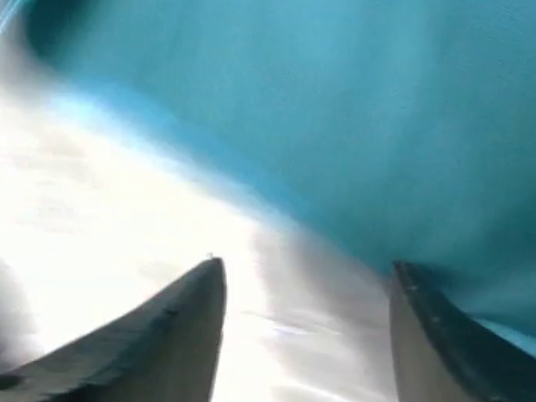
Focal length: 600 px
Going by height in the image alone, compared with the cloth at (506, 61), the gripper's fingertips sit lower.
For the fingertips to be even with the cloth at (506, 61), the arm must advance 20 millimeters.
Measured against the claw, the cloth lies right.
